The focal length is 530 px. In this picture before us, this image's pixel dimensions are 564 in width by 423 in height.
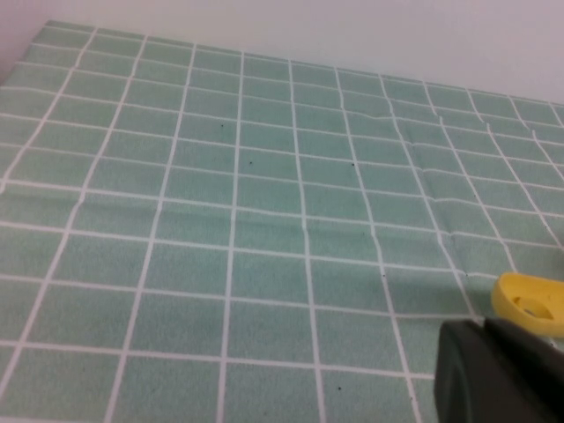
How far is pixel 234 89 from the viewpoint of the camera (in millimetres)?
493

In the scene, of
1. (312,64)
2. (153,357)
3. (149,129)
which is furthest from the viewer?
(312,64)

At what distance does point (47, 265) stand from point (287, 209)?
0.158 metres

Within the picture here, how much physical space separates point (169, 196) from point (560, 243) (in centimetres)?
29.1

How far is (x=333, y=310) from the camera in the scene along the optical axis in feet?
1.013

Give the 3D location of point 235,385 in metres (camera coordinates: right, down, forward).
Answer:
(-0.021, 0.078, 0.259)

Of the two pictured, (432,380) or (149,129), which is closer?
(432,380)

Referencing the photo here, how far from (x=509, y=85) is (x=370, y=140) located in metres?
0.228

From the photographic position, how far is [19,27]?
52.3cm

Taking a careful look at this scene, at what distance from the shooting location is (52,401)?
0.235 meters

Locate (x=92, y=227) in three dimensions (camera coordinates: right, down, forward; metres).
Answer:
(-0.111, 0.003, 0.321)

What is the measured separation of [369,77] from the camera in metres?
0.573

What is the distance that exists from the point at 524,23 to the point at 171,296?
0.472 metres

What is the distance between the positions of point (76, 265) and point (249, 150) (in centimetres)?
17.3

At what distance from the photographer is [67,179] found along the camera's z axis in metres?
0.350

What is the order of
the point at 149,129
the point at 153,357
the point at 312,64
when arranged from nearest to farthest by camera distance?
1. the point at 153,357
2. the point at 149,129
3. the point at 312,64

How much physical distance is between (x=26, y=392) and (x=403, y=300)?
208 mm

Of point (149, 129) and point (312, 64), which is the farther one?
point (312, 64)

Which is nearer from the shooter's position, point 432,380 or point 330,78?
point 432,380

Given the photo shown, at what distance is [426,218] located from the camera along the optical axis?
0.396m

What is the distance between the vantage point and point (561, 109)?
60.9 centimetres

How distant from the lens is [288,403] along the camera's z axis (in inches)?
10.14

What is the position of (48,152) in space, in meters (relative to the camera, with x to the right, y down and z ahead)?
(-0.157, -0.049, 0.368)
